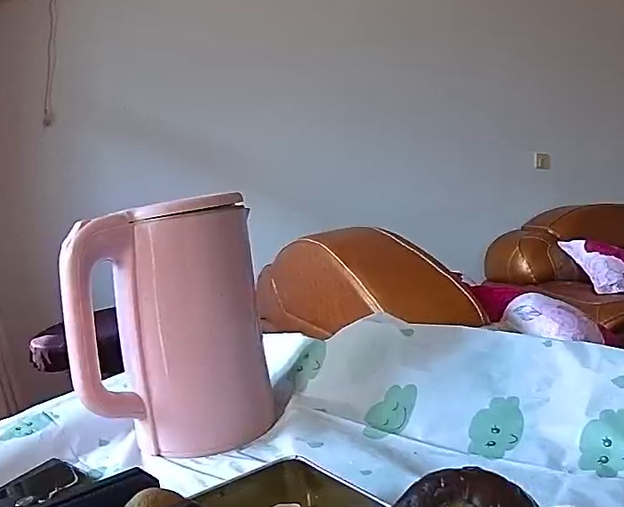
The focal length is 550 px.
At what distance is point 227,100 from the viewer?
2.448 metres

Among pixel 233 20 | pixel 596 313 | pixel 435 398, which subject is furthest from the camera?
pixel 233 20

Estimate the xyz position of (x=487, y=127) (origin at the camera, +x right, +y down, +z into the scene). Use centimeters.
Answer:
(89.0, -69.8, 276.7)

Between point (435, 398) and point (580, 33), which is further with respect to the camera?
point (580, 33)

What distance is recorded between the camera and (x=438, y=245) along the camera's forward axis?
2.734m

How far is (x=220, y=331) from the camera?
456 mm

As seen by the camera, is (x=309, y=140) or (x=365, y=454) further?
(x=309, y=140)

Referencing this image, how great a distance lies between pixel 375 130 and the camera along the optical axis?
262.7cm

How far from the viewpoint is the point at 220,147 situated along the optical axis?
2458 mm

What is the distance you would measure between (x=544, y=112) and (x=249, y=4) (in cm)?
169.7

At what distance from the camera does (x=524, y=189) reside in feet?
9.299

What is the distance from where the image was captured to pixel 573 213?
8.864 feet

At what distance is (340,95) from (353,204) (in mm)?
537

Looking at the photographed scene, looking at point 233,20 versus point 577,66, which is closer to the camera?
point 233,20

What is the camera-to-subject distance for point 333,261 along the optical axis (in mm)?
1516

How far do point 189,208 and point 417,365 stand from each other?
24.2cm

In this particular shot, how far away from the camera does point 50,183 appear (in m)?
2.250

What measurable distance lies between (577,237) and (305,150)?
4.729ft

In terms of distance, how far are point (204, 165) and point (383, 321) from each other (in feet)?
6.693

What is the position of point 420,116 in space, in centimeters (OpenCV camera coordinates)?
(50.7, -70.5, 267.3)

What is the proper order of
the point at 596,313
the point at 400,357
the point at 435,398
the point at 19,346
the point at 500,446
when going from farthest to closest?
the point at 19,346, the point at 596,313, the point at 400,357, the point at 435,398, the point at 500,446

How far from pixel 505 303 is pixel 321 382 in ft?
3.861

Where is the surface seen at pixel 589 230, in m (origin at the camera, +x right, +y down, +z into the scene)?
(1.448, -0.168, 2.638)
